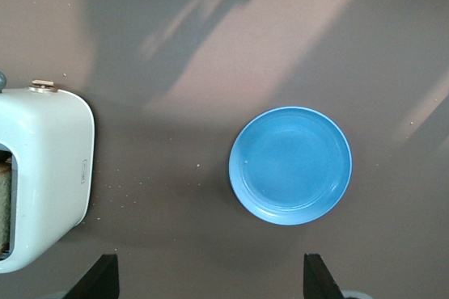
Q1. how far is the blue plate at (291, 156) in front of gripper along the direction its pointing
I need it in mm. No need to be exact.
A1. 361

Q2. Could you work out the full three-part move from my fingertips to the white toaster at (40, 125) (mm)? No need to be exact.
A2. left 216, up 63, forward 208

Q3. Are you pointing at the blue plate at (291, 156) closely enough that the miss is under 46 millimeters?
A3. No.

